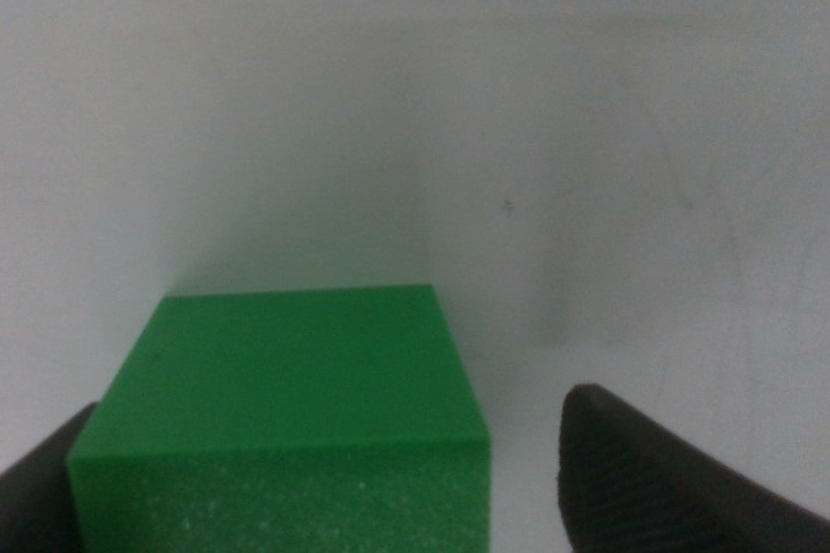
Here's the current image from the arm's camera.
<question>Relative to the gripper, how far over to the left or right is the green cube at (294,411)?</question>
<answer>left 0.009 metres</answer>
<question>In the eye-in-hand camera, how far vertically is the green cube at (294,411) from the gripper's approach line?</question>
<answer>up 0.020 metres</answer>
